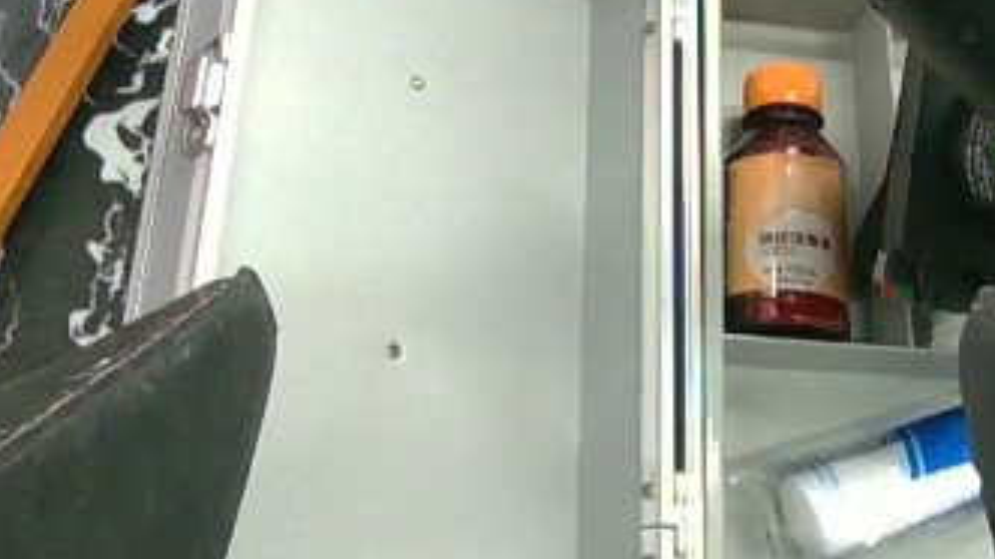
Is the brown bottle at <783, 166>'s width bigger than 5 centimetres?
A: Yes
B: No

B

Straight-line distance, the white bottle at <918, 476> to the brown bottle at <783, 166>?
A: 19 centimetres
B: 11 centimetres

B

